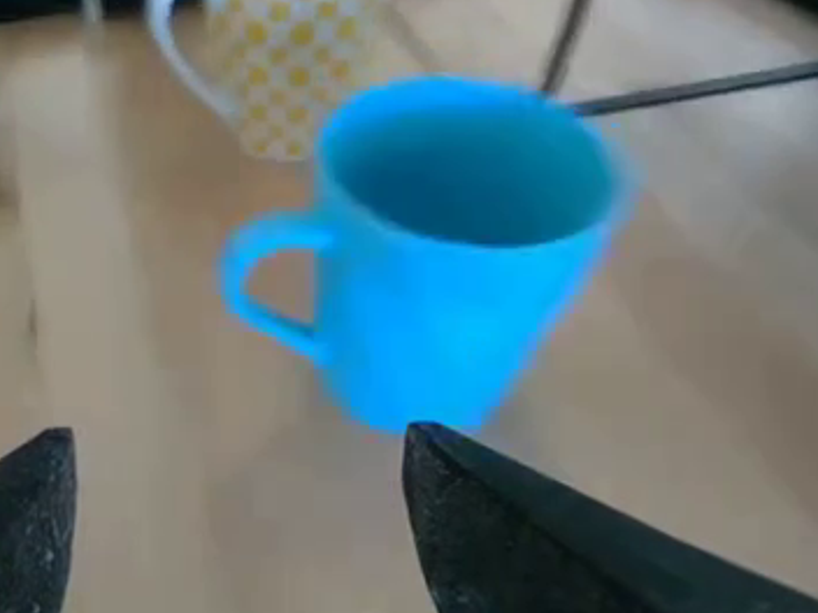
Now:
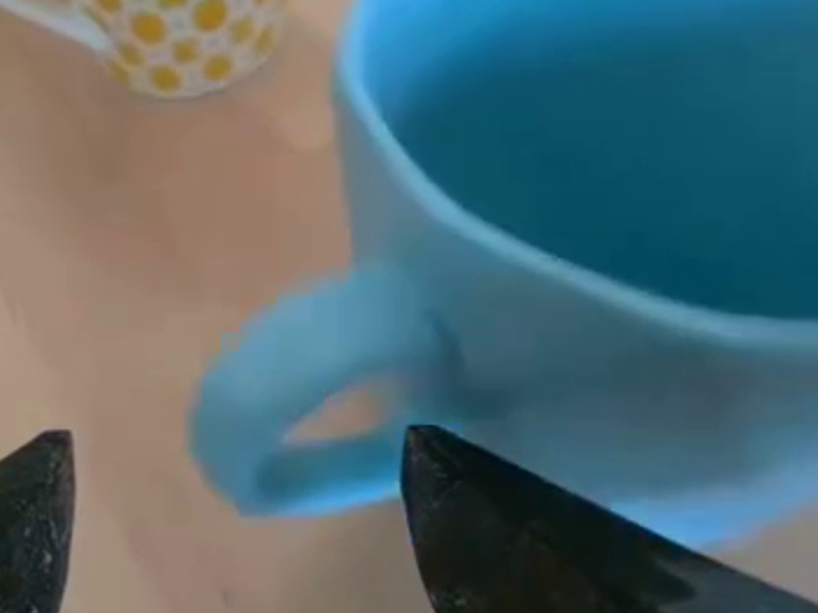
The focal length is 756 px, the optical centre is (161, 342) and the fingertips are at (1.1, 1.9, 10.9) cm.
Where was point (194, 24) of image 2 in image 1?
[286, 117]
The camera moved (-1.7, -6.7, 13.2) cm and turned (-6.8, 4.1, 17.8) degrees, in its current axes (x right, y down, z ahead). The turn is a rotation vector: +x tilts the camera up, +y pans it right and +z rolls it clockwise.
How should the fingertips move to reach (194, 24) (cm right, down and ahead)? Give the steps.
Match in image 1: (286, 117)
Lens distortion: small
Corrected for the turn = (286, 117) rotated by (6.8, -4.1, -17.8) degrees = (145, -2)
Disparity in x = 145 - 194 = -49 px
Pixels from centre = 145 - 161 = -16 px
Depth = (focal length * move right - pixels from centre * move ahead) / disparity = (756 * (-1.7) - (-16) * 13.2) / (-49) = (-1285.2 - (-211.2)) / (-49) = -1074 / (-49) = 21.9 cm
Right of the camera = (x - centre x) * depth / focal length = (194 - 161) * 21.9 / 756 = 1.0 cm
Down from the camera = (y - centre y) * depth / focal length = (24 - 342) * 21.9 / 756 = -9.2 cm
From the fingertips = (right, down, depth) - fingertips = (1.0, -9.2, 21.9) - (1.1, 1.9, 10.9) = (-0.1, -11.1, 11.0) cm
Is that point where the fingertips would close? no
